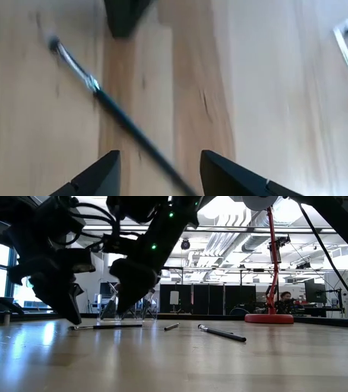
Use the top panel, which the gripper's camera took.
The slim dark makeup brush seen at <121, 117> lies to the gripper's left.
